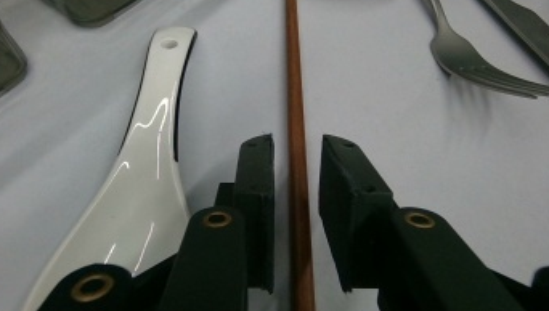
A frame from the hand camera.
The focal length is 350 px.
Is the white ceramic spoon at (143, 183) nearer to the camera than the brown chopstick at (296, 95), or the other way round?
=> It's the white ceramic spoon.
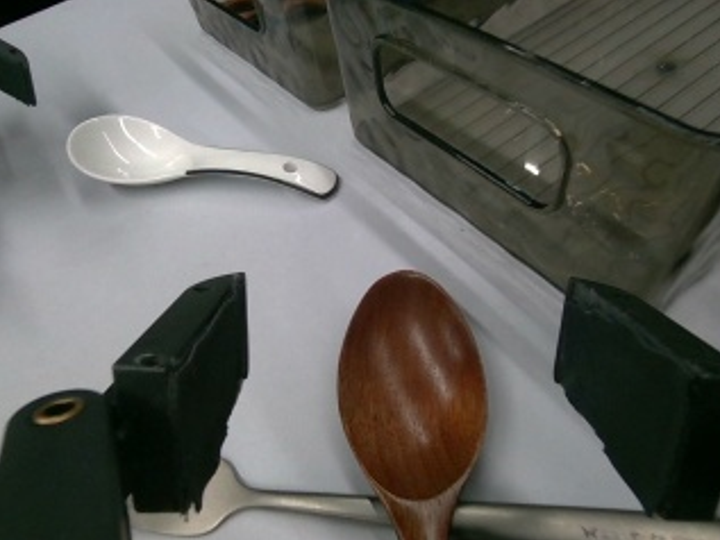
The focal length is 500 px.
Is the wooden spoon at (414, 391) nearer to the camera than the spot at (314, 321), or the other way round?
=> It's the wooden spoon at (414, 391).
